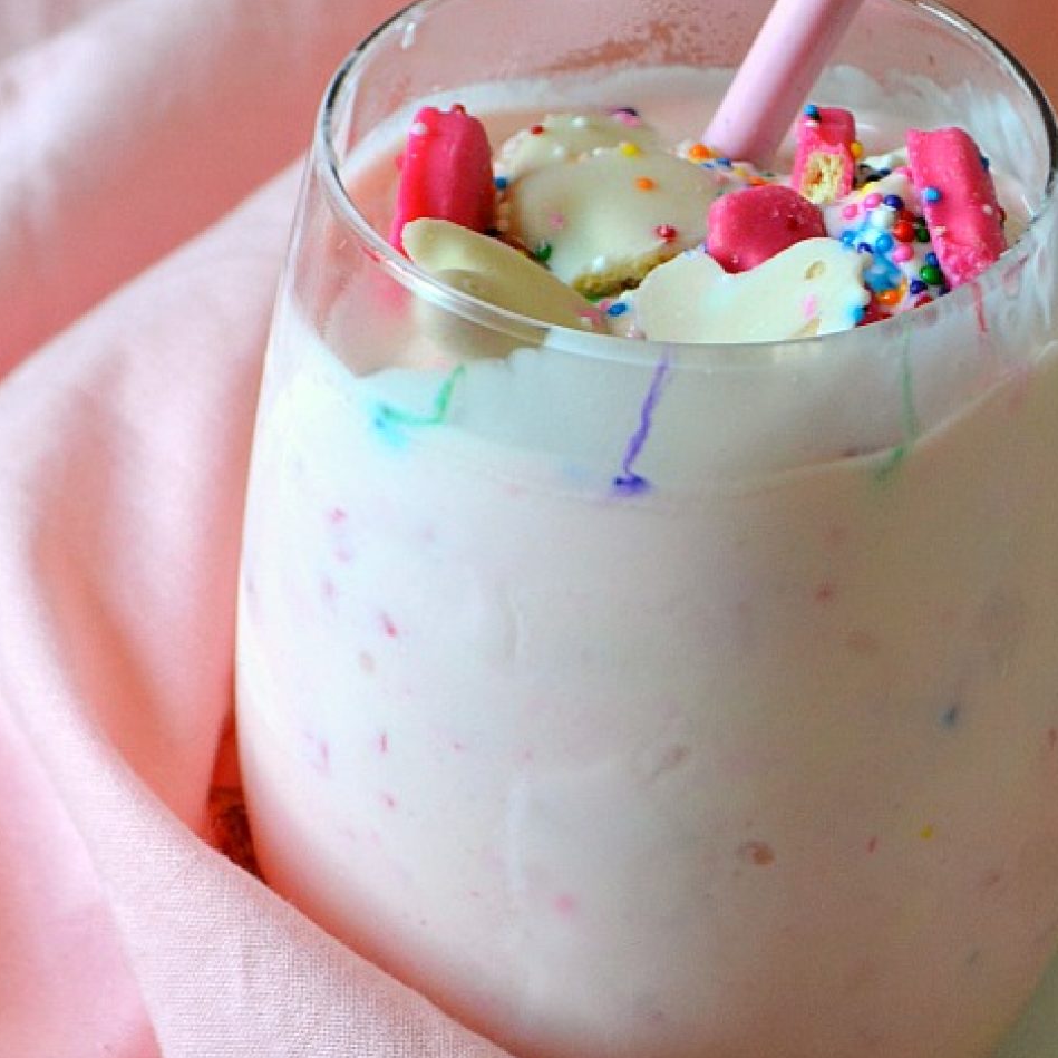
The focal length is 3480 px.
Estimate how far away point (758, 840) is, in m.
0.34
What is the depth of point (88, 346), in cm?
42.1
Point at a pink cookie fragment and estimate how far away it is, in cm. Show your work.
Pixel: (957, 202)
Opposite edges: (935, 130), (978, 272)
Apparent size = sqrt((978 - 935)^2 + (272 - 130)^2) = 148 px
Actual size: about 1.5 cm
Distance = focal length * actual size / apparent size = 3480 * 1.5 / 148 = 35.3 cm
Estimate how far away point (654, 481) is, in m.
0.32
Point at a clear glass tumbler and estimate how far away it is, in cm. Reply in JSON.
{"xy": [681, 608], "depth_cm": 32.6}
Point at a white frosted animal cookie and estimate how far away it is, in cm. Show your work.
Pixel: (747, 298)
Opposite edges: (609, 312), (863, 285)
Apparent size = sqrt((863 - 609)^2 + (312 - 285)^2) = 255 px
Actual size: about 2.5 cm
Distance = focal length * actual size / apparent size = 3480 * 2.5 / 255 = 34.1 cm
